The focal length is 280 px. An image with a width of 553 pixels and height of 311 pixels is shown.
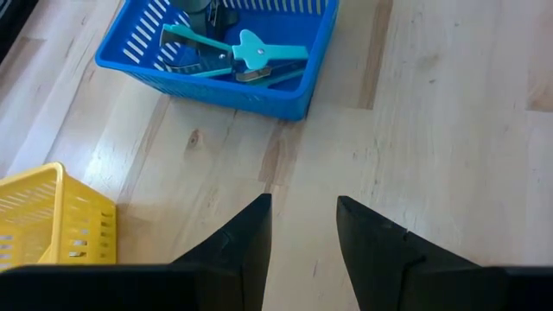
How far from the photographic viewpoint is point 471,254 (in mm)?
155

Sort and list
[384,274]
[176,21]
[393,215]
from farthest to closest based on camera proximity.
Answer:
[176,21], [393,215], [384,274]

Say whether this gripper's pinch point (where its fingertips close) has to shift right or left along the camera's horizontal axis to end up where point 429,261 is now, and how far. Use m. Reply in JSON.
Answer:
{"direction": "right", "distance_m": 0.022}

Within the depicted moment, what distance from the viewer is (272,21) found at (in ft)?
0.78

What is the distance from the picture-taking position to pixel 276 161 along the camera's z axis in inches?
7.88

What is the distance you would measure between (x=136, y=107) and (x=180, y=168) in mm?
79

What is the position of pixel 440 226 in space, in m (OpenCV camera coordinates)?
(0.095, 0.040, 0.163)

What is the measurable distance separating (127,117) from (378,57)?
21.6cm

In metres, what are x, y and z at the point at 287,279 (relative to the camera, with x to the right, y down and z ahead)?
(0.005, 0.075, 0.174)

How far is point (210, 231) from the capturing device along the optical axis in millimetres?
195

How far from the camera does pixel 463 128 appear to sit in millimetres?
177

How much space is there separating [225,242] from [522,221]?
0.565 feet

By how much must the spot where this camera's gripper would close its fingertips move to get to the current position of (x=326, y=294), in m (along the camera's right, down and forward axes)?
(0.018, 0.062, 0.057)

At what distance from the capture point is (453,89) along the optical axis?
186mm

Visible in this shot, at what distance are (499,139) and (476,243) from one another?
0.215 feet

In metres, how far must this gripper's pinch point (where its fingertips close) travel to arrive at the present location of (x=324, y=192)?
0.08

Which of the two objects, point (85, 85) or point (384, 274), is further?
point (85, 85)

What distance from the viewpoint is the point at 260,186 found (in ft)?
0.65

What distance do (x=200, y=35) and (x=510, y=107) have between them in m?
0.21

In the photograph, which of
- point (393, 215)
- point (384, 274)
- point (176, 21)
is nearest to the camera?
point (384, 274)

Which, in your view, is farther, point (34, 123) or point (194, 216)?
point (34, 123)

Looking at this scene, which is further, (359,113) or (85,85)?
(85,85)

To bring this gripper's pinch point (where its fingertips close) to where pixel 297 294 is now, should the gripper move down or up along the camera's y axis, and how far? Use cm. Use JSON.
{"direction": "down", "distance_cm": 6.4}

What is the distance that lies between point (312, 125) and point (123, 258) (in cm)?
17.0

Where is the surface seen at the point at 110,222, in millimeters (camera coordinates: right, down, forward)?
(-126, 48, 207)

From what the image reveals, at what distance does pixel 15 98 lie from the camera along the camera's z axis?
29.1cm

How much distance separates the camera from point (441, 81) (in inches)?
7.47
